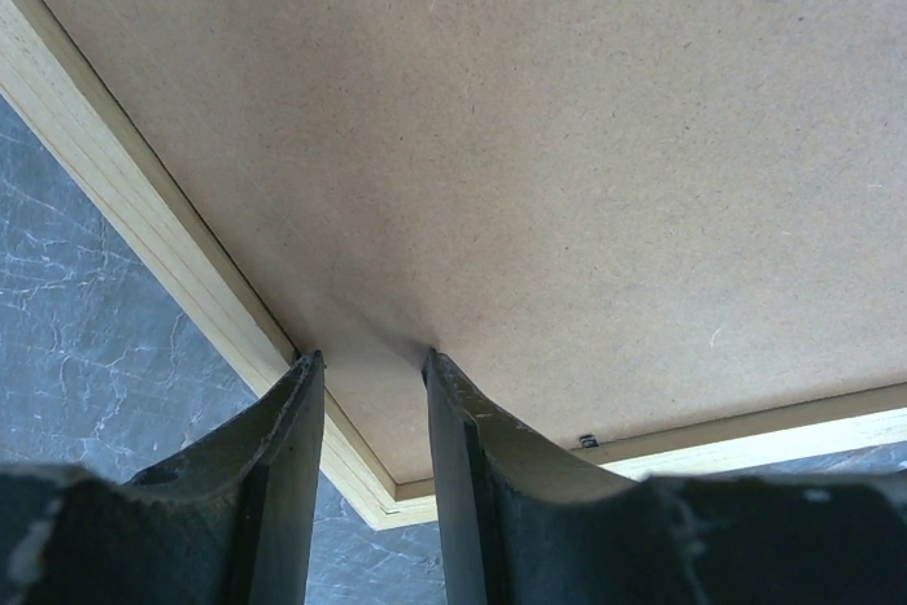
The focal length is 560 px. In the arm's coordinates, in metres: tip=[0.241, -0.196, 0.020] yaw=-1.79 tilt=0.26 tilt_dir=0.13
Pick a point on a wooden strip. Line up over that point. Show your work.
Wooden strip: at (0, 24)
Going straight down, the gripper lands at: (376, 353)
Error right in the image: about -0.065 m
Error up in the image: about 0.084 m
Image right, in the arm's axes = (cos(yaw), sin(yaw)) = (cos(-1.79), sin(-1.79)) = (-0.217, -0.976)
Image up, in the arm's axes = (-sin(yaw), cos(yaw)) = (0.976, -0.217)
Move = error right * image right + error up * image up = -0.065 * (-0.217, -0.976) + 0.084 * (0.976, -0.217) = (0.096, 0.045) m
New position = tip + move = (0.241, -0.196) + (0.096, 0.045) = (0.337, -0.151) m
Length of the move = sqrt(0.096^2 + 0.045^2) = 0.106 m
Lined up to begin with (within 0.02 m)? 0.106 >= 0.02, so no
